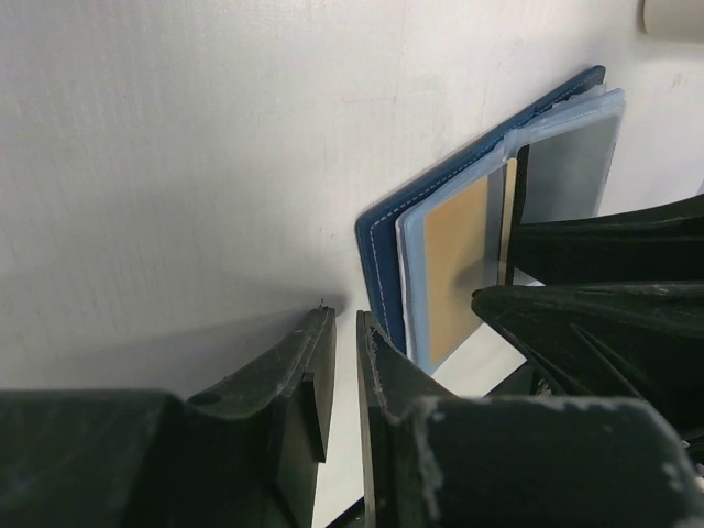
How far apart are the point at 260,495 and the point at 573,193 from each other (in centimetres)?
19.5

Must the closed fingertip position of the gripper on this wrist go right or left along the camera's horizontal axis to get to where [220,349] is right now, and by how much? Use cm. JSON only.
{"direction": "left", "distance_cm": 3.6}

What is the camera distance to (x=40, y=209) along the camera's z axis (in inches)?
3.23

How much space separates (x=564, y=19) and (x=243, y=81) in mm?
147

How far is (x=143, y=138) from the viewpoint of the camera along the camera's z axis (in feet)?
0.292

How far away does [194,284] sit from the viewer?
4.41 inches

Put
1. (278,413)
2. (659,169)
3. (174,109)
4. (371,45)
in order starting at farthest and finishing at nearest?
(659,169), (371,45), (174,109), (278,413)

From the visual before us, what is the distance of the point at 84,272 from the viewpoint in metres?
0.093

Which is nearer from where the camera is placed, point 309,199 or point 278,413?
point 278,413

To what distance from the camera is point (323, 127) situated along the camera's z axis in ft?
0.388

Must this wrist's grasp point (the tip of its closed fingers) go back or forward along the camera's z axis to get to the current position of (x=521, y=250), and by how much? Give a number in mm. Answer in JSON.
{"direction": "forward", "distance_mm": 56}

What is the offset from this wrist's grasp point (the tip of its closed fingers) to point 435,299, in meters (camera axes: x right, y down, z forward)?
(0.038, -0.003, 0.033)

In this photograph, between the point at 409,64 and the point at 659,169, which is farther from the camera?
the point at 659,169

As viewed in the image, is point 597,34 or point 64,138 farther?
point 597,34

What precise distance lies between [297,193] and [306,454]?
6.8 cm

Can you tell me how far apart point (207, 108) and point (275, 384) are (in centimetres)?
6.2

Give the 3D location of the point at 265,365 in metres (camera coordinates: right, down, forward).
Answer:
(-0.019, 0.021, 0.092)

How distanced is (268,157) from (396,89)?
47 mm

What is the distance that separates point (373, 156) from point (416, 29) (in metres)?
0.038

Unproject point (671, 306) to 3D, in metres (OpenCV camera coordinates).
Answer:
(0.107, 0.013, 0.145)

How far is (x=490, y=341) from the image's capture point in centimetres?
27.6

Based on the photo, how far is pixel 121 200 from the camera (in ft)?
0.300

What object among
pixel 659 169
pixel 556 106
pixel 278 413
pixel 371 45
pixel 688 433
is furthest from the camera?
pixel 659 169

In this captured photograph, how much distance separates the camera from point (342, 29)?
0.109 metres

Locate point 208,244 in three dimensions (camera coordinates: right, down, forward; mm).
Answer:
(-38, -6, 110)

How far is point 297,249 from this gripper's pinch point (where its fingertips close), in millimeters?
32

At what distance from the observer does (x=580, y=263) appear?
198 mm
